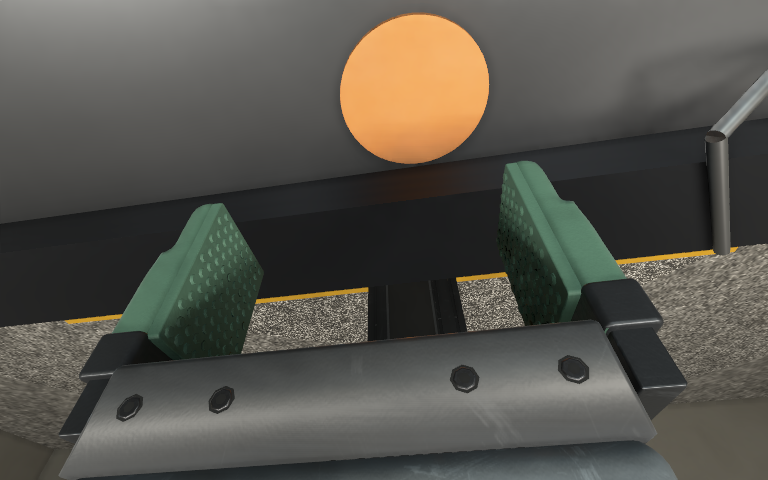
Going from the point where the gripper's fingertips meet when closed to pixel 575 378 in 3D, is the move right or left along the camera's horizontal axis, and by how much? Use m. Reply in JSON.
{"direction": "right", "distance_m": 0.036}

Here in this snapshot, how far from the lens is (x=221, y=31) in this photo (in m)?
0.206

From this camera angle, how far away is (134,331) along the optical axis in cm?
8.5

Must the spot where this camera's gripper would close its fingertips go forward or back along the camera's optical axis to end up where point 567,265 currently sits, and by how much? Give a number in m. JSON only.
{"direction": "back", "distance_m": 0.049}

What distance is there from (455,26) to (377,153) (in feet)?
0.304

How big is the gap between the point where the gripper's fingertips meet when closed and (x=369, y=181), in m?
0.142

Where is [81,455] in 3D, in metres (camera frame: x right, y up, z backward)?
(-0.051, -0.037, -0.060)

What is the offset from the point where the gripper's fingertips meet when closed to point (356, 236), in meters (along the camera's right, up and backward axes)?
(-0.015, -0.003, -0.137)

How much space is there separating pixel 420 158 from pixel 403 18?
3.57 inches

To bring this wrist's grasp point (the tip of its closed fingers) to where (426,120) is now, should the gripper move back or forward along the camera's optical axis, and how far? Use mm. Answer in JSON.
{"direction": "forward", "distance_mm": 109}

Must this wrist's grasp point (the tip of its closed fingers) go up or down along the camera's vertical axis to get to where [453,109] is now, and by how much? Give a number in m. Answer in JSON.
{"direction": "up", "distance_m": 0.081}

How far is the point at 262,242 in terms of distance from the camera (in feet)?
0.888

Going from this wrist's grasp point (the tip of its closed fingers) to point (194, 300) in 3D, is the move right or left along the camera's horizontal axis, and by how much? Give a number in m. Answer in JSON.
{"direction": "left", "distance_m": 0.048}

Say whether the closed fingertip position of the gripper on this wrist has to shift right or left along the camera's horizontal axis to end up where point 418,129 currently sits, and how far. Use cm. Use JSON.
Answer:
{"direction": "right", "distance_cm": 2.9}

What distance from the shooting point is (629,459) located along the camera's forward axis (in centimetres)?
4.8

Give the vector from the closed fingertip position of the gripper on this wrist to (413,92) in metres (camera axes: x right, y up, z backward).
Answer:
(0.024, 0.089, -0.096)

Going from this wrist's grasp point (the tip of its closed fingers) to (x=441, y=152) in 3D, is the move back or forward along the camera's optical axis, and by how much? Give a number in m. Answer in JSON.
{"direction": "forward", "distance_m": 0.127}

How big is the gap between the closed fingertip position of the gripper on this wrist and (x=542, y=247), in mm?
62

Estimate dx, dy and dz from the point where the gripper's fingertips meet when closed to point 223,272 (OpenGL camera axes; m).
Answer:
(-0.047, -0.016, 0.015)

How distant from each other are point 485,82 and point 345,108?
3.57 inches
